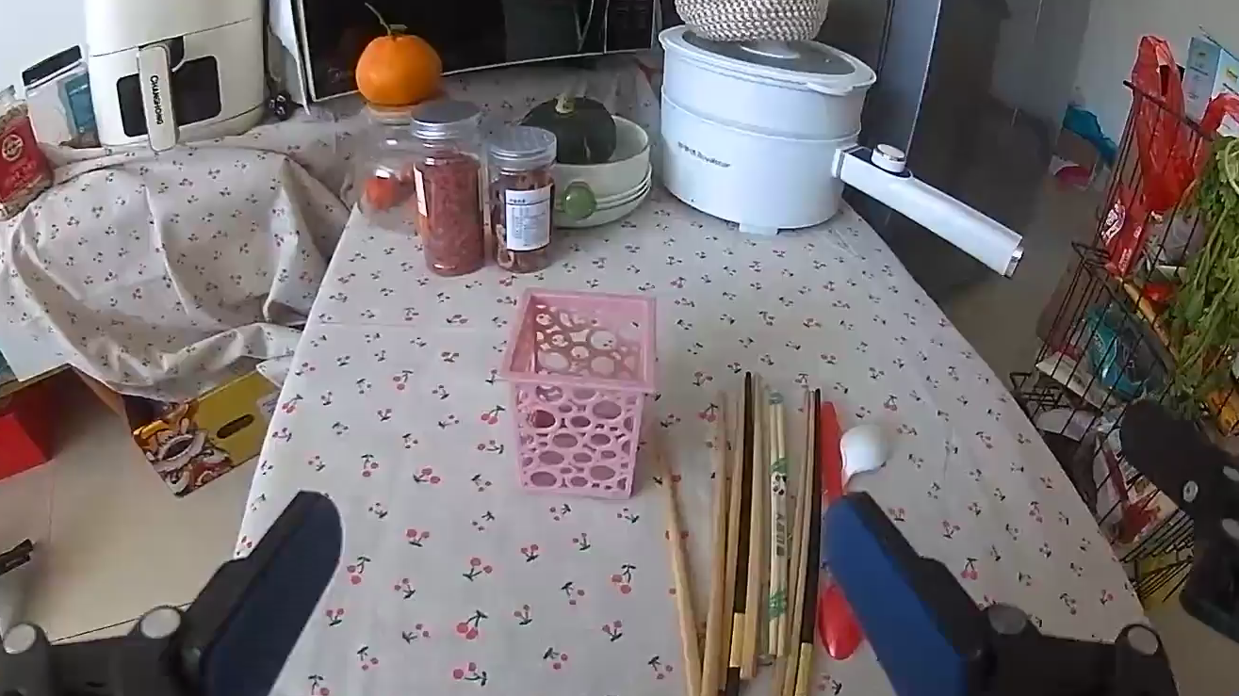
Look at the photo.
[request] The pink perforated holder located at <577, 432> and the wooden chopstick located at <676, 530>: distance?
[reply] 8.5cm
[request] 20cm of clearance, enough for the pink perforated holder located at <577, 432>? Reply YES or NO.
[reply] YES
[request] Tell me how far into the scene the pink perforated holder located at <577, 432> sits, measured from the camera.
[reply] 30.6cm
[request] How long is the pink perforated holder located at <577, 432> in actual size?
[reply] 11.9cm
